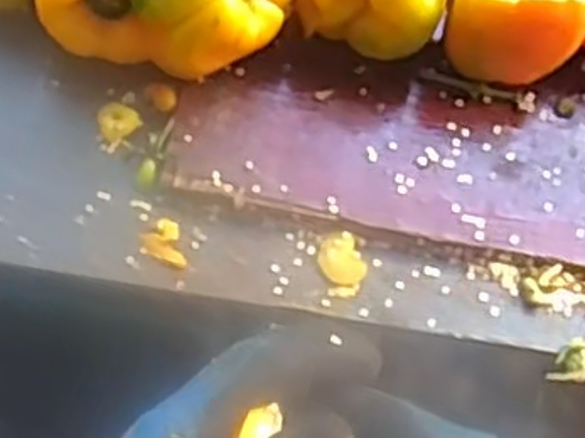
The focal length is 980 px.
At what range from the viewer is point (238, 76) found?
581 millimetres

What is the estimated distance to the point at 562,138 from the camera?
58.7cm

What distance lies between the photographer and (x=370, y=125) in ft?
1.89

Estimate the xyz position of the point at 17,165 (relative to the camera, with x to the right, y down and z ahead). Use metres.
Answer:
(-0.156, -0.031, 0.545)

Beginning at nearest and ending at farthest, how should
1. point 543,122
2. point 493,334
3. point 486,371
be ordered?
point 493,334 < point 543,122 < point 486,371

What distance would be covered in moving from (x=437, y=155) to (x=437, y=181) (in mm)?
17

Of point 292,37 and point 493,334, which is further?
point 292,37

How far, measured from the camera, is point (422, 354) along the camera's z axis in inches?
33.78

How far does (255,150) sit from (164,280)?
0.09 metres

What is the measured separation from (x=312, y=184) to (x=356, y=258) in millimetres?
48

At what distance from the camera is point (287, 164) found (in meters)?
0.56

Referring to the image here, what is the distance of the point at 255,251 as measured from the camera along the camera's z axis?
1.762ft

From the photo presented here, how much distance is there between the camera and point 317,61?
1.952 feet

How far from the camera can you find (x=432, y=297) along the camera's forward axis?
1.774 feet

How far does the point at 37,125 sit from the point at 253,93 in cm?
12.7

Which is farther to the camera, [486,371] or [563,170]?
[486,371]

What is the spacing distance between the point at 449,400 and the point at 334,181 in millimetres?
363

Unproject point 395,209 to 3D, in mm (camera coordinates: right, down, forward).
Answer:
(55, -5, 551)

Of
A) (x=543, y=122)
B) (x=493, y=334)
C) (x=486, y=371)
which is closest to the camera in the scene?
(x=493, y=334)

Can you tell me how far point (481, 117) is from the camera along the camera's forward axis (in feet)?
1.93

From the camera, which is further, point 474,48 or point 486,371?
point 486,371

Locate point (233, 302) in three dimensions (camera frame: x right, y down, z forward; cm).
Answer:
(-3.2, 4.5, 52.5)

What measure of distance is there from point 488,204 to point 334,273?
95 mm
